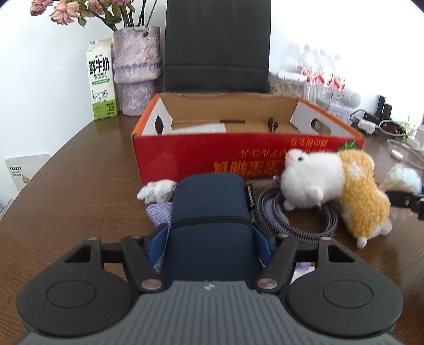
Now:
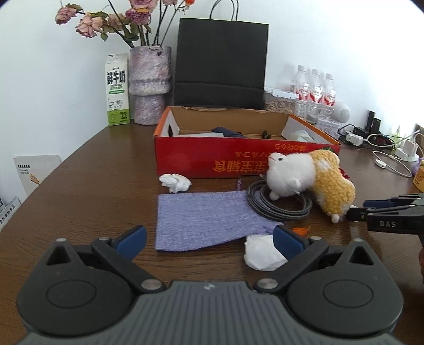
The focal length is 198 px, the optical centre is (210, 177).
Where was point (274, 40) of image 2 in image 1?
[277, 17]
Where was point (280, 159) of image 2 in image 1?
[300, 160]
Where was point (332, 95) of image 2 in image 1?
[342, 77]
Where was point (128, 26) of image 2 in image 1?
[109, 8]
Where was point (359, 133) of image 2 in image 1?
[370, 119]
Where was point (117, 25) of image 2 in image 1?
[98, 9]
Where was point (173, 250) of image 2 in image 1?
hidden
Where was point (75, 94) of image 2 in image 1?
[59, 88]
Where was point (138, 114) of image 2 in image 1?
[126, 104]
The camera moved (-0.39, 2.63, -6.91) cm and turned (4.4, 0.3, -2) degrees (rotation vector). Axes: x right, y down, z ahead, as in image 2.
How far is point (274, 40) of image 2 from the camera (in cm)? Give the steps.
Same point in image 1: (277, 17)
Lens distortion: too large to triangulate
Estimated depth ≈ 52.6 cm
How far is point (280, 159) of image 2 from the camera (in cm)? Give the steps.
Same point in image 1: (300, 160)
Lens distortion: too large to triangulate
Estimated depth ≈ 25.4 cm
